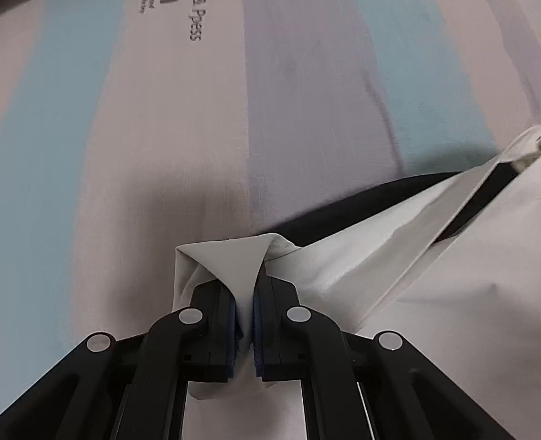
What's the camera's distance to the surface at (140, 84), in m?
0.226 meters
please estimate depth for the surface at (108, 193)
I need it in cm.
20.5 centimeters
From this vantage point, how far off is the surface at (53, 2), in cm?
23.2 centimeters
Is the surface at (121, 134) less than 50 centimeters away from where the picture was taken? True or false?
true
